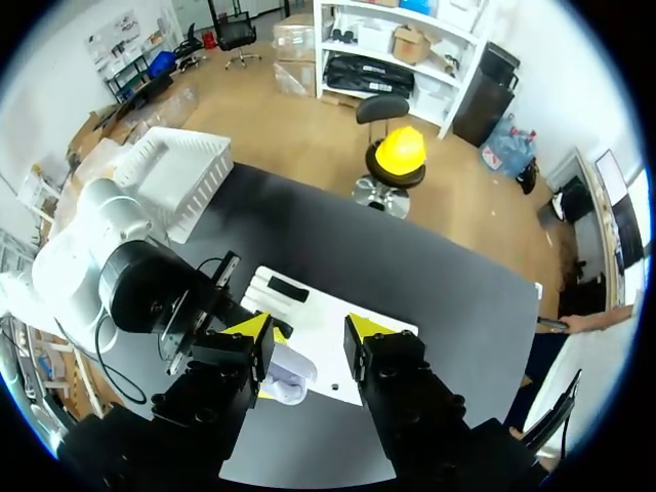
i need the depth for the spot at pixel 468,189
130.7 centimetres.

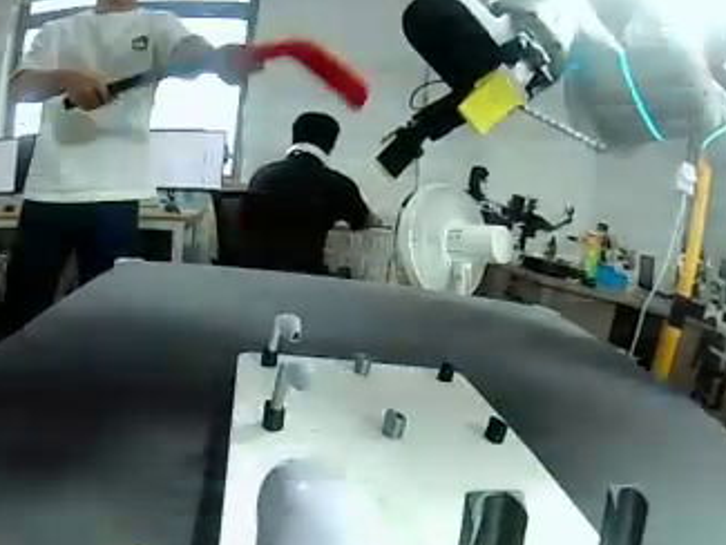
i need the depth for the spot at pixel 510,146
286.6 centimetres.

